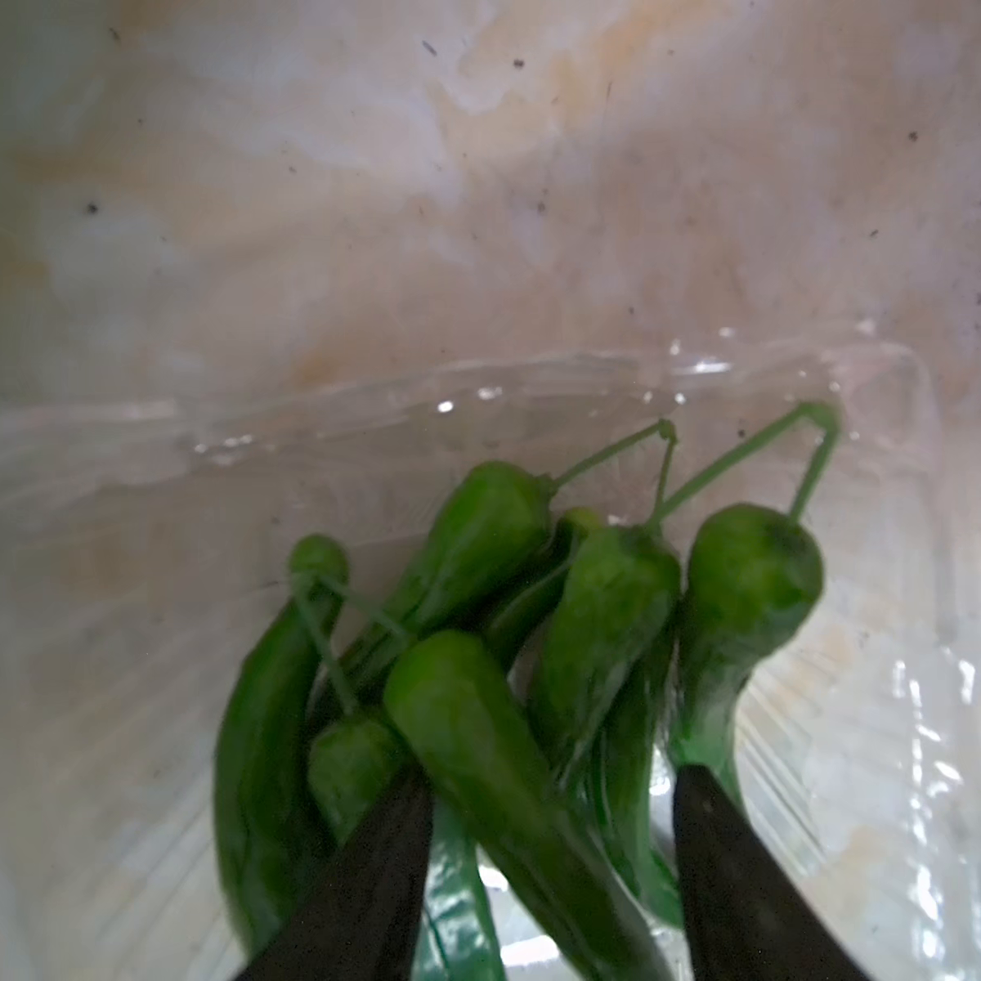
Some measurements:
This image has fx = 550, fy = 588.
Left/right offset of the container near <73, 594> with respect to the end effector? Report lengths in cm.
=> 9.7 to the left
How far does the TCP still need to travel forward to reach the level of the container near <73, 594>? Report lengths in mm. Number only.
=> 29
